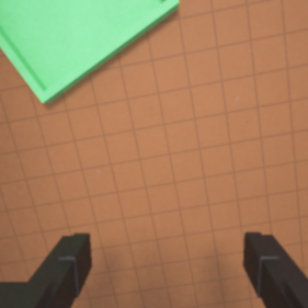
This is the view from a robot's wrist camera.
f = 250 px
> Q: lateral offset of the tray seen at x=58, y=1 from the end effector's fingertips.
Left by 0.092 meters
